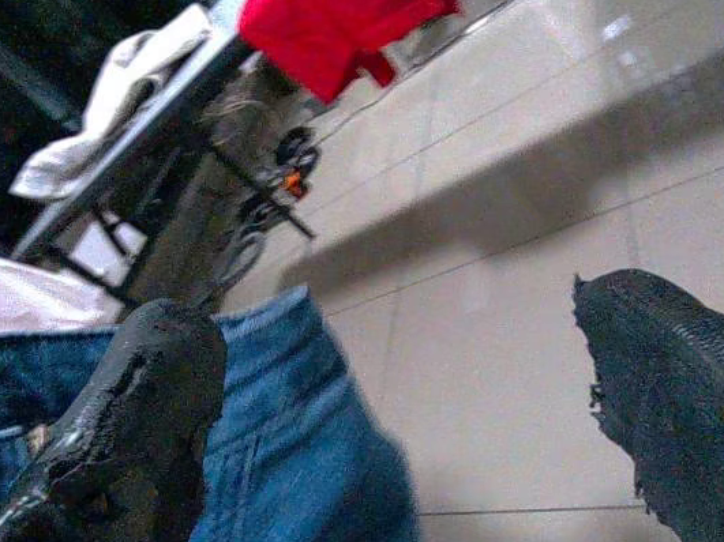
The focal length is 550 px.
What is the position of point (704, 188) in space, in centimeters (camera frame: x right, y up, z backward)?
(56.3, 13.5, -89.4)

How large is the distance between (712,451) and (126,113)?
42.36 inches

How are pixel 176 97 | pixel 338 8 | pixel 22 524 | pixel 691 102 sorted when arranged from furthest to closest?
pixel 691 102 → pixel 176 97 → pixel 338 8 → pixel 22 524

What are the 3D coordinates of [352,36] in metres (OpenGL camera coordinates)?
(-0.010, 0.257, -0.603)

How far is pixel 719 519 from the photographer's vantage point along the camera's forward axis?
0.216 feet

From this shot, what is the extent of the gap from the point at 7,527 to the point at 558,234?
1.085m

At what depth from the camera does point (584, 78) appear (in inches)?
49.46

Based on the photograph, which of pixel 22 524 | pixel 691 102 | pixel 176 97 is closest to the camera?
pixel 22 524

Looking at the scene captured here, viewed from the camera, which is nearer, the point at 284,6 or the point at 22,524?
the point at 22,524

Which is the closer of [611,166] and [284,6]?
[284,6]

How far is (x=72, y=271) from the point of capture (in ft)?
3.968

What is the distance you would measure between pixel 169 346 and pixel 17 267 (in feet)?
3.942

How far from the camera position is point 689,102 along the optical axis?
1.007 metres

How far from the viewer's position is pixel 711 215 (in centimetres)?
86.2

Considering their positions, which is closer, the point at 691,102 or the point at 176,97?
the point at 176,97

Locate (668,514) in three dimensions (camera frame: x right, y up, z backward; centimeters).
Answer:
(4.4, -3.5, -7.7)

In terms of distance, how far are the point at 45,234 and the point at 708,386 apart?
1226mm

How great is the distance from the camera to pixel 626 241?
940mm

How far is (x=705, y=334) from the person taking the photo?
7.1 cm

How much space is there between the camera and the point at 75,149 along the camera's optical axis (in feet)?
3.281

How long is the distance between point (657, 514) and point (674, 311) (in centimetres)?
3.1

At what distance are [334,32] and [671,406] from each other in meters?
0.611

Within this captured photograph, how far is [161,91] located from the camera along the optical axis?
0.947 m
